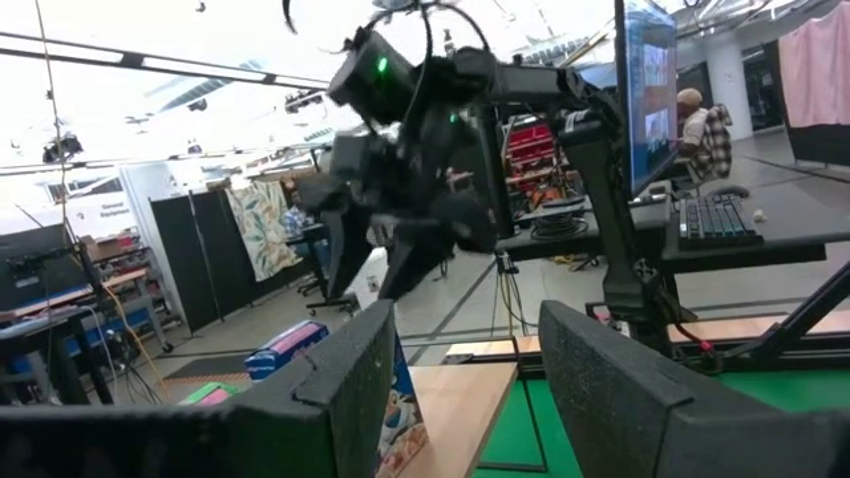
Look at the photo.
To point right at the blue box at [290, 344], I need to shift 13.7 cm to the left and 16.5 cm down.
The off-center distance of the pink Raisin Bran box at [403, 440] from the gripper centerline is 3.4 cm to the left.
For the arm to point straight at the pink Raisin Bran box at [403, 440], its up/down shift in the gripper's own frame is 24.6 cm down.
Only counting the approach direction, the blue box at [290, 344] is forward of the fingertip plane by 23.8 cm.
Looking down the gripper's axis, the fingertips are behind the pink Raisin Bran box at [403, 440] by 20.8 cm.
